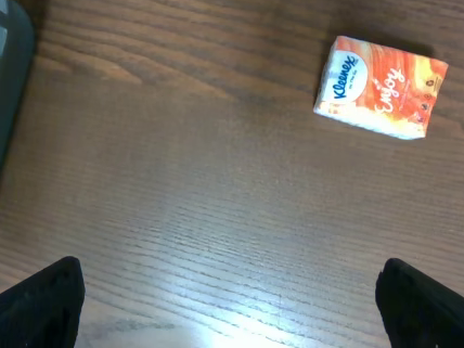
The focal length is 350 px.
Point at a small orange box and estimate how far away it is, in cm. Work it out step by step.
Position in the image: (381, 80)
Opposite edges: (324, 73), (434, 103)
Apparent size = sqrt((434 - 324)**2 + (103 - 73)**2) = 114 px
Actual size ~ 7.3 cm
Distance from the camera = focal length * actual size / apparent size = 350 * 7.3 / 114 = 22.4 cm
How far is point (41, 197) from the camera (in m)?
0.290
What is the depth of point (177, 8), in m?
0.277
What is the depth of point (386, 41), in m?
0.260
